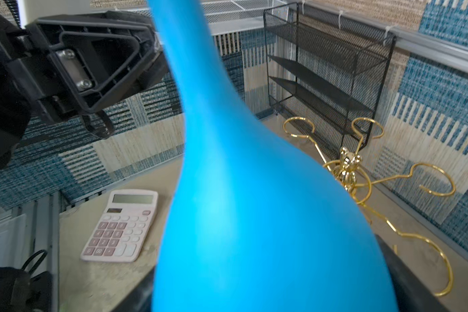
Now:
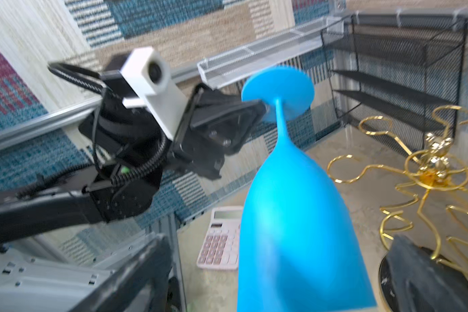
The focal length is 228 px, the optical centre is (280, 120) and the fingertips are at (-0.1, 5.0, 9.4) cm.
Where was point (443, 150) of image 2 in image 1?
[353, 166]
